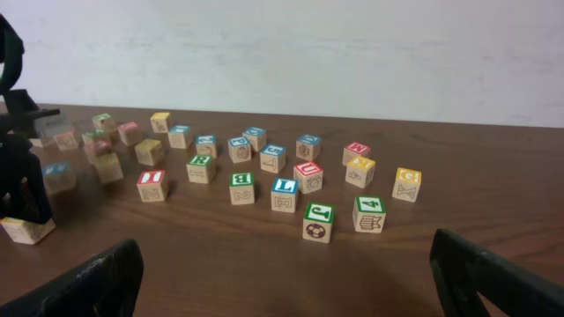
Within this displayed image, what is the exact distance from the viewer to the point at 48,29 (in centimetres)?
60.9

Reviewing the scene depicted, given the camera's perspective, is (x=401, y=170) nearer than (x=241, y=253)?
No

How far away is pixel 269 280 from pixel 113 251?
0.22 m

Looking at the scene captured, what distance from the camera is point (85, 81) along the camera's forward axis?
2.162 feet

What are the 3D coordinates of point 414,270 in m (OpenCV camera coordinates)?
(0.136, 0.114, 0.284)

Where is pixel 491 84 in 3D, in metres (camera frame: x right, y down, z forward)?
(0.406, -0.140, 0.541)

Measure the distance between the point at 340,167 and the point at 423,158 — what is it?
0.14 metres

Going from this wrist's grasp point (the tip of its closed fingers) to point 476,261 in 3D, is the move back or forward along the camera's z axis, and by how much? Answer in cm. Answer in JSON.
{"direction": "back", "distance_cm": 2.0}

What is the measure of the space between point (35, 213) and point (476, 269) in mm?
391

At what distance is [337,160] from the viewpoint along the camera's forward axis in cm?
46.4

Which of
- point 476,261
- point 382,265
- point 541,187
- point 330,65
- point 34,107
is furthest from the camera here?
point 330,65

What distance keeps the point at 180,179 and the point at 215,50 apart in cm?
29.6

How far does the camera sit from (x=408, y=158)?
0.47 meters

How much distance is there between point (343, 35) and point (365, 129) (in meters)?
0.18

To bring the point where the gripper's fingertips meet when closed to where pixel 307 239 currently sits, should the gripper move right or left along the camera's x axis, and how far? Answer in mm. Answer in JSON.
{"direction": "right", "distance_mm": 33}

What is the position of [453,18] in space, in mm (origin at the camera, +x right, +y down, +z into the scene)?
(306, -243, 498)

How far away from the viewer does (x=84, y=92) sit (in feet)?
2.21

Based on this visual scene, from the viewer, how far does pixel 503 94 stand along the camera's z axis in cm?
54.8

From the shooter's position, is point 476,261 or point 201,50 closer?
point 476,261

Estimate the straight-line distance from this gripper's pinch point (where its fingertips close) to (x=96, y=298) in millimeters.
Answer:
52

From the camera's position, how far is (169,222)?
1.135ft

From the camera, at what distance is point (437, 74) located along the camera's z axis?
1.790 ft

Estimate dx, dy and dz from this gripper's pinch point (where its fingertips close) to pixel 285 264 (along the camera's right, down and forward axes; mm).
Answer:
(7, 76, 198)

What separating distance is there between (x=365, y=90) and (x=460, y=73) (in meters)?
0.18

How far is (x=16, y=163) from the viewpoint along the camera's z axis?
272 mm

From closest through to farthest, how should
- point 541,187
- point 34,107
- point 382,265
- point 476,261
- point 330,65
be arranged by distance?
1. point 476,261
2. point 382,265
3. point 34,107
4. point 541,187
5. point 330,65

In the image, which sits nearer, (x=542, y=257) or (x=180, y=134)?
(x=542, y=257)
